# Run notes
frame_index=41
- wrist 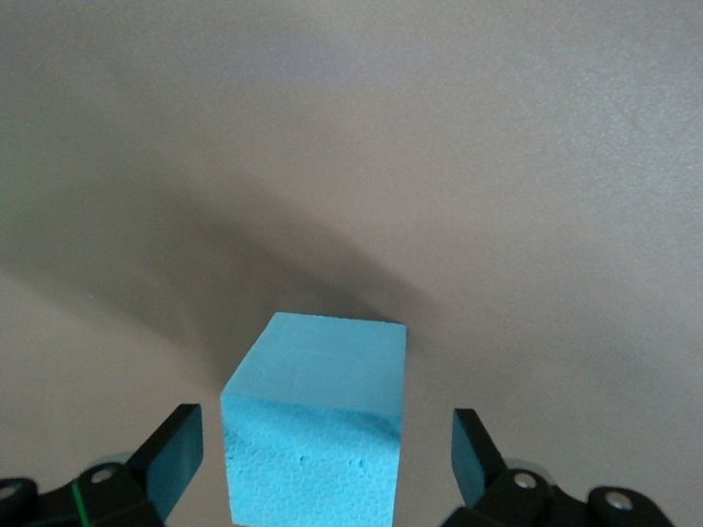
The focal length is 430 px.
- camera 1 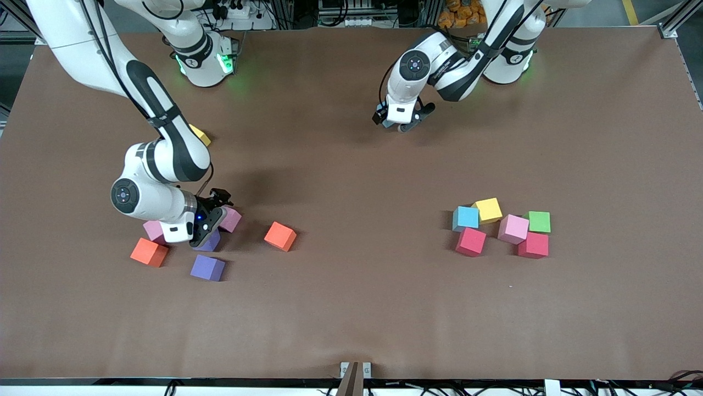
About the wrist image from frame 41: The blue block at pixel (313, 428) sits 0.13 m from the camera.
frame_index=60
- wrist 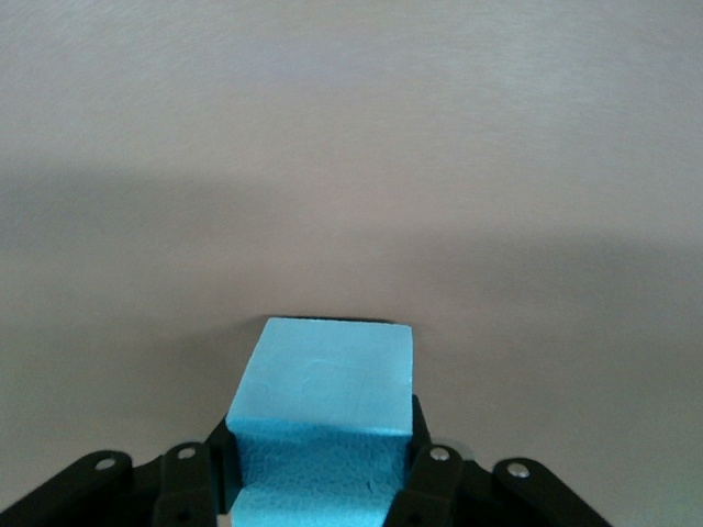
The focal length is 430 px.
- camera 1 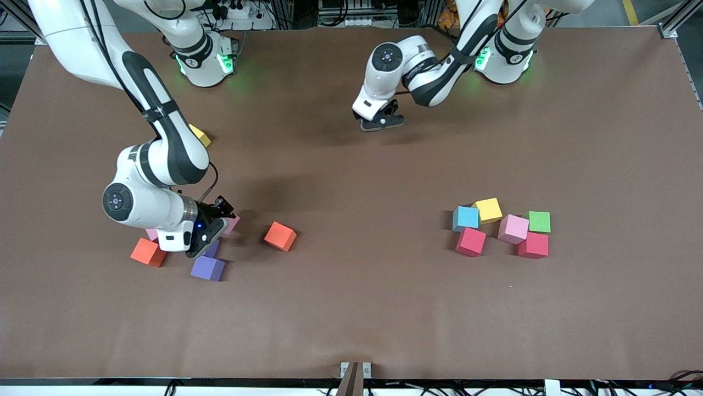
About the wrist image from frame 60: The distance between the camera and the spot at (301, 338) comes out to 0.16 m.
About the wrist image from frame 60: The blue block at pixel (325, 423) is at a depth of 0.13 m.
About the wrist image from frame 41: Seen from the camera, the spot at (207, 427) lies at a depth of 0.22 m.
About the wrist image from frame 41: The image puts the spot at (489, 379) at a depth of 0.19 m.
